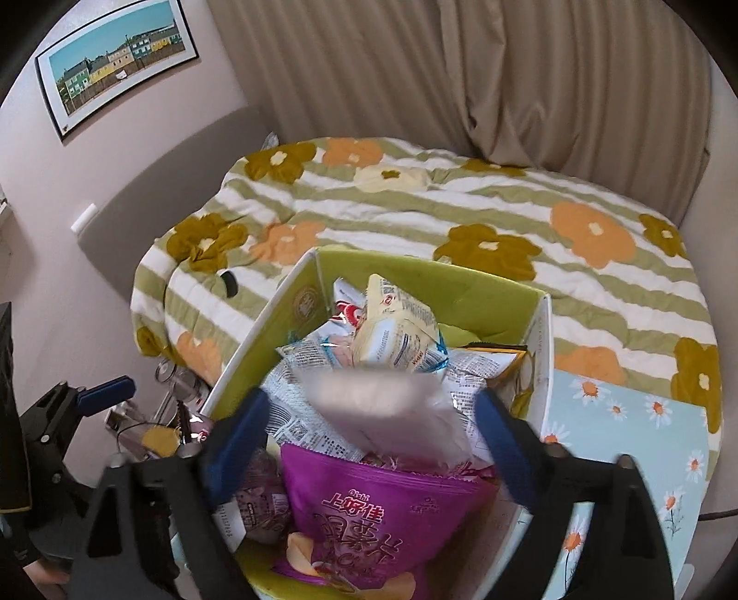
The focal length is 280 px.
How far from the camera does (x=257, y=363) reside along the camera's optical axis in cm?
25.9

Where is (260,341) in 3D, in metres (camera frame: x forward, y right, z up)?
(0.260, -0.105, -0.026)

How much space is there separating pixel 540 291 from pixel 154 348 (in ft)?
3.266

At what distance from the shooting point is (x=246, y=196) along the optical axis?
2.905ft

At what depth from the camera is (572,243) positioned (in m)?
0.613

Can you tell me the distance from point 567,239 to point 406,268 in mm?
641

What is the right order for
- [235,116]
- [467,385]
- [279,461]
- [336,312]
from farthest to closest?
[235,116] > [336,312] > [467,385] > [279,461]

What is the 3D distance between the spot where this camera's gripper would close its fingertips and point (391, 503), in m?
0.072

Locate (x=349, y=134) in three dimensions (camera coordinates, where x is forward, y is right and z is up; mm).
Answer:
(1190, -97, 888)

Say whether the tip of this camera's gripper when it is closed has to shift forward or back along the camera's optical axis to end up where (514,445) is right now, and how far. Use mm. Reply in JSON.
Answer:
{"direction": "back", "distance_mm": 56}

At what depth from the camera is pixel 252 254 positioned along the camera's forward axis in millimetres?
818

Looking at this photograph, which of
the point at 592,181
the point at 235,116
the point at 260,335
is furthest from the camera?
the point at 235,116

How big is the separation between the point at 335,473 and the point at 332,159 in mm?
1096

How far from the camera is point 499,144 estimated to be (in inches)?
33.32

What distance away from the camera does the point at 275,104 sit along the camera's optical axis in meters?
1.080

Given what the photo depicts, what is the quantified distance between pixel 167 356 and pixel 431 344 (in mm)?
897

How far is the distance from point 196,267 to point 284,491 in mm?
813

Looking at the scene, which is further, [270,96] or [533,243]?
[270,96]

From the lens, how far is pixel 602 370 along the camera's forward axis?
0.423 meters

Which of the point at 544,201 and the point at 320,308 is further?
the point at 544,201

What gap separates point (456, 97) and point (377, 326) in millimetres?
1037

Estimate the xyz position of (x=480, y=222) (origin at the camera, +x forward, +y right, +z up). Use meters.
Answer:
(0.718, 0.311, 0.255)

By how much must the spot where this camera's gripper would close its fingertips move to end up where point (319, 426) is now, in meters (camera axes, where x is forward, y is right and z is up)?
(0.070, -0.038, -0.048)

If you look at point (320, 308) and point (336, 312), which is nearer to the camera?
point (336, 312)

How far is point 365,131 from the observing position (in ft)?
3.810

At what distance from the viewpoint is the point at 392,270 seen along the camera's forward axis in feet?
0.928

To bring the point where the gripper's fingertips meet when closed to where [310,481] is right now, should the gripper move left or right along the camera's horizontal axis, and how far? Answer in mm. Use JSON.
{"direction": "left", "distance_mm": 38}
